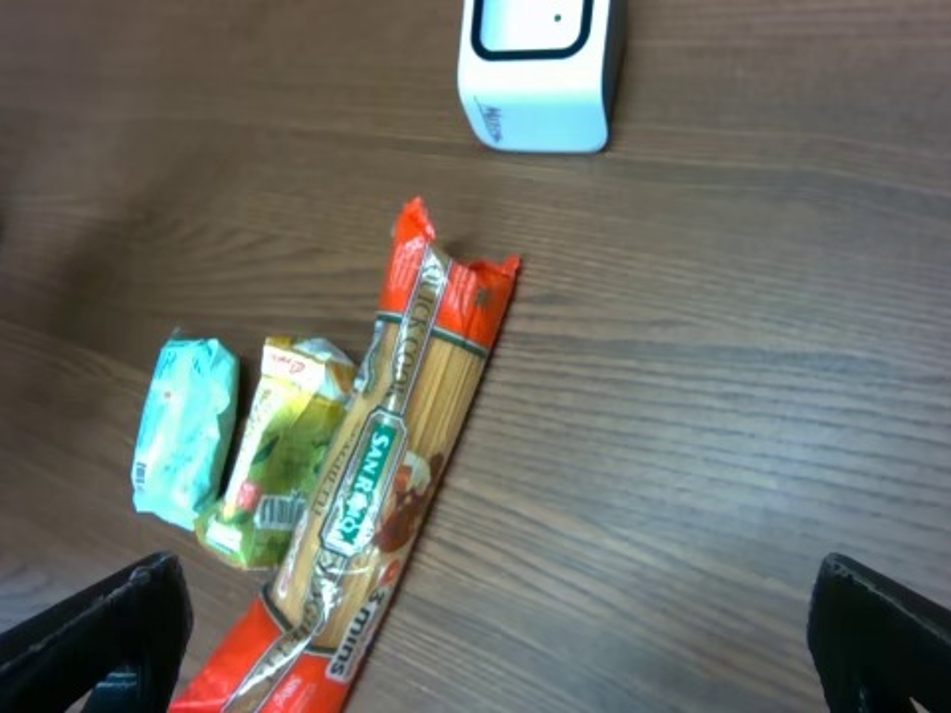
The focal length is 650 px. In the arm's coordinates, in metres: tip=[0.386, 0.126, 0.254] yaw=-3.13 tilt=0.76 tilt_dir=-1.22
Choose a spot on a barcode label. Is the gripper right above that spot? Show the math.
Barcode label: at (278, 513)
Going straight down, the gripper lands at: (649, 555)
Offset right in the image ≈ -0.209 m
Offset up in the image ≈ 0.020 m
Image right, in the arm's axes = (cos(yaw), sin(yaw)) = (cos(-3.13), sin(-3.13)) = (-1.000, -0.012)
Image up, in the arm's axes = (-sin(yaw), cos(yaw)) = (0.012, -1.000)
Move = offset right · image right + offset up · image up = -0.209 · (-1.000, -0.012) + 0.020 · (0.012, -1.000) = (0.209, -0.017) m
Goal = tip + move = (0.386, 0.126) + (0.209, -0.017) = (0.595, 0.109) m
Length of the move = √(0.209² + (-0.017)²) = 0.210 m
Lined up (within 0.02 m)? 0.210 ≥ 0.02, so no
